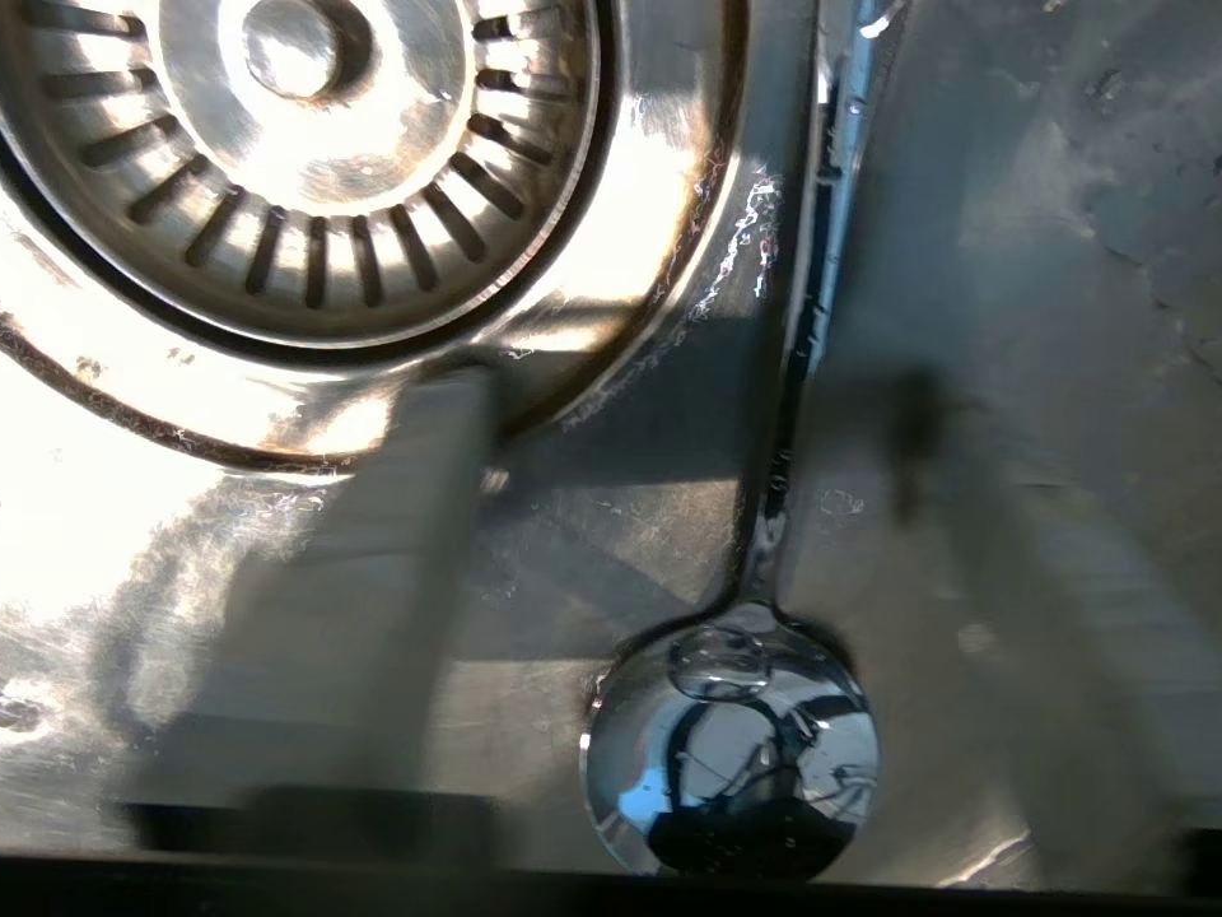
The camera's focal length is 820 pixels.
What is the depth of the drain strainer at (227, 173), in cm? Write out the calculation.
Physical size ~ 7.8 cm
Edges: (29, 173), (578, 173)
Apparent size = 578 - 29 = 549 px
Distance from the camera = focal length * physical size / apparent size = 820 * 7.8 / 549 = 11.7 cm
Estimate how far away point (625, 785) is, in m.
0.144
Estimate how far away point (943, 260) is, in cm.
12.4
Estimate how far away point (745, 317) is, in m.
0.127
